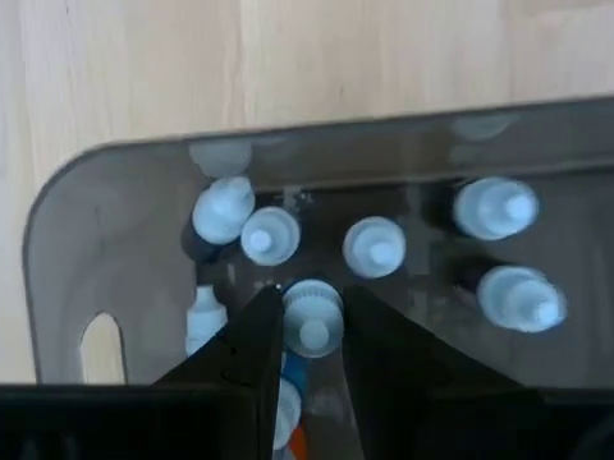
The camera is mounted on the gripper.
What distance is the tray at pixel (118,219) from the camera at? Reply in plain English. Looks like 16.8 cm.
What distance is the spot at pixel (13,118) from the camera at? Reply in plain English. Looks like 16.9 cm.
What distance is the spot at pixel (166,340) from the camera at? Reply in plain English. Looks like 17.0 cm.
What distance is the spot at pixel (381,266) from the camera at? Reply in plain English. Looks like 11.7 cm.
What distance is the spot at pixel (453,82) from the camera at? Reply in plain English. Looks like 15.8 cm.
What distance is the spot at pixel (343,387) from the camera at? Reply in plain English. Looks like 16.4 cm.
If I drew a straight line from the tray at pixel (118,219) to the spot at pixel (366,176), how long would it be? Reply in plain English. Somewhere around 10.3 cm.
